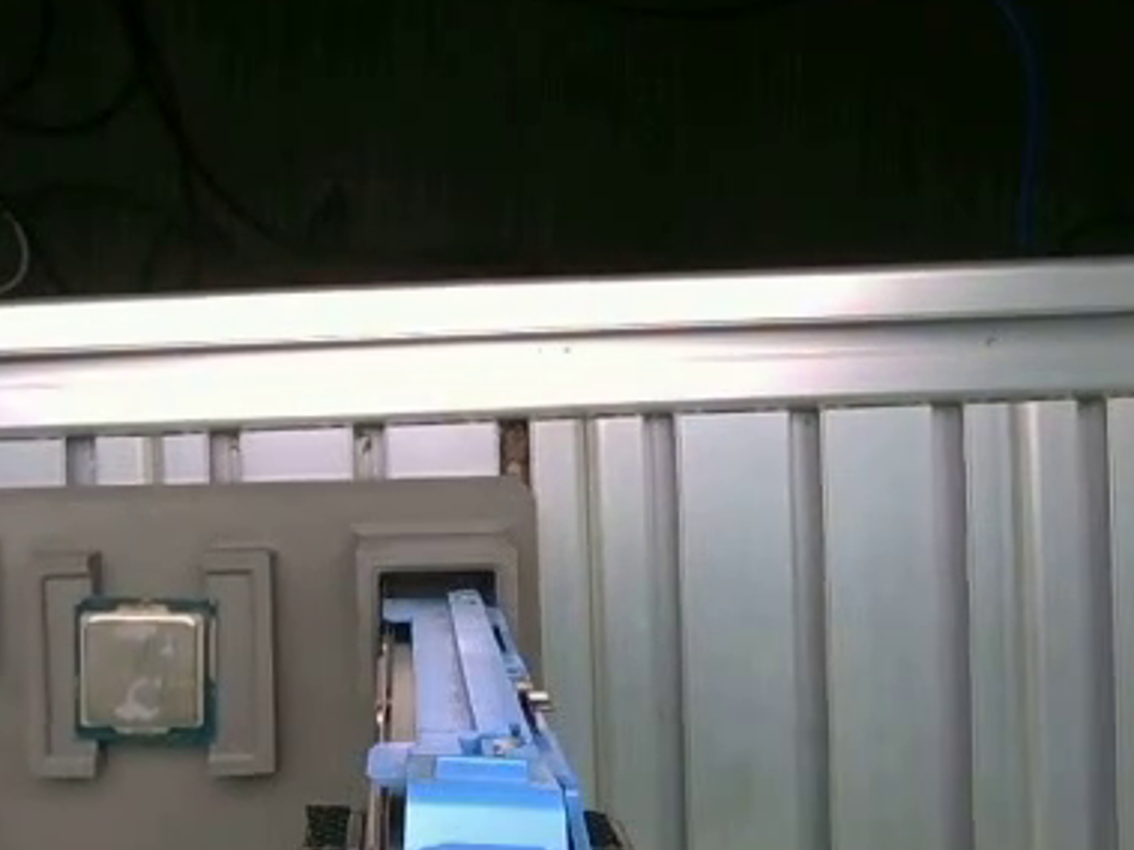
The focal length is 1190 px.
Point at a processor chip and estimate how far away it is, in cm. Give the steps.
Position in the image: (142, 656)
Edges: (76, 668), (207, 668)
Size in the image = 207 - 76 = 131 px
True size ~ 3.5 cm
Distance from the camera = focal length * true size / size in the image = 1190 * 3.5 / 131 = 31.8 cm
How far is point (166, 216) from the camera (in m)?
1.159
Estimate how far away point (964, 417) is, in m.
0.326
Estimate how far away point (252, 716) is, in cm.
31.1
